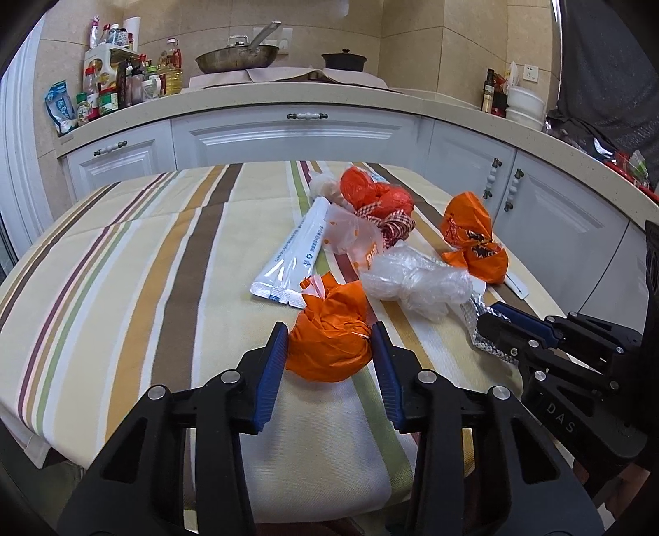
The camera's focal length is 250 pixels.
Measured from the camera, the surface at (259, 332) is sixteen centimetres away.
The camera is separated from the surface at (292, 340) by eleven centimetres.
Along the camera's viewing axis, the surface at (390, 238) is twenty-three centimetres out.
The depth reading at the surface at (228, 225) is twenty-six centimetres.
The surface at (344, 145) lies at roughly seventy-four centimetres from the camera.
